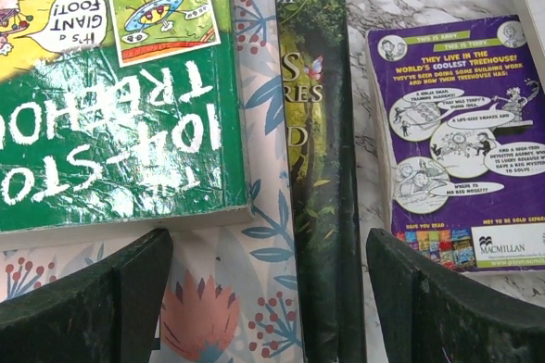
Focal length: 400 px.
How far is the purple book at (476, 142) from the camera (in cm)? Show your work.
Actual size ≈ 19.4 cm
Edge pixels: (463, 21), (490, 272)
Size in pixels = √((490 − 463)² + (272 − 21)²) = 252 px
Depth = focal length × actual size ÷ size in pixels = 400 × 19.4 ÷ 252 = 30.8 cm
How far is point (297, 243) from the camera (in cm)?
19.7
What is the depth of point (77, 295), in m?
0.082
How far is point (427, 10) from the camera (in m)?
0.352
